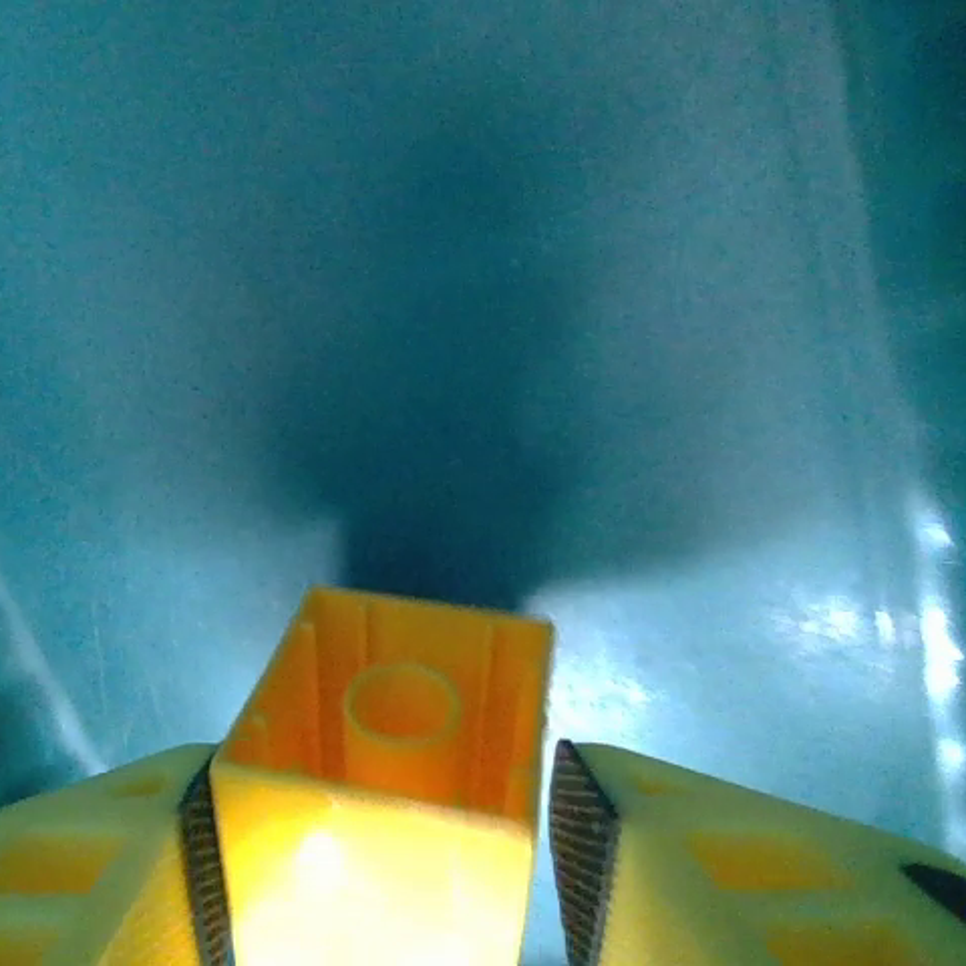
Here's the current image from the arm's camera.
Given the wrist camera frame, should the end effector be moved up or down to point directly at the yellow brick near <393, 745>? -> Up
